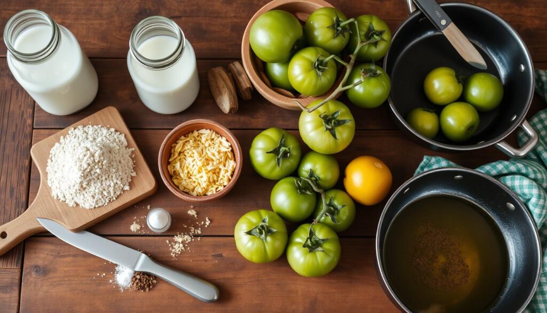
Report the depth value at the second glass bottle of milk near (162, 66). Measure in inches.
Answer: 35.7in
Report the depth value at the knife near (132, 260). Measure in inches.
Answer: 37.7in
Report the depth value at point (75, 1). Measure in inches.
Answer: 40.9in
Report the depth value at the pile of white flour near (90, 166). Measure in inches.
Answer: 37.1in
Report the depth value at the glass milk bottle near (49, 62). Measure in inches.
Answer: 36.7in
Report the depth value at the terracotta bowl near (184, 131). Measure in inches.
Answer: 38.5in
